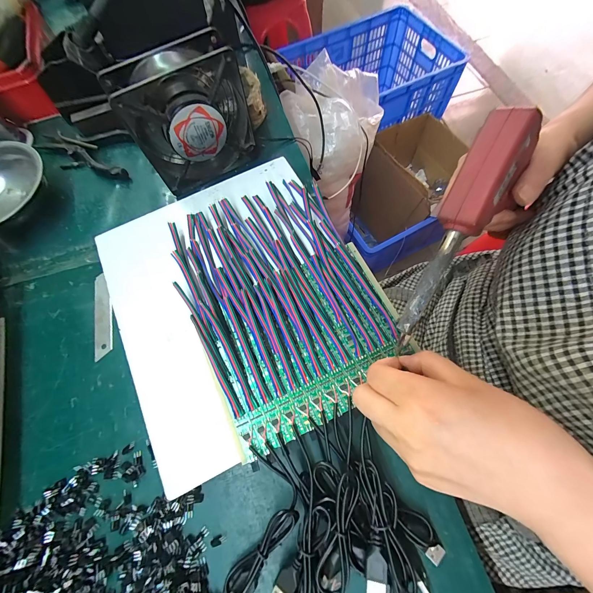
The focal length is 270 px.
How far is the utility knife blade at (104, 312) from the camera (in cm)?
28.5
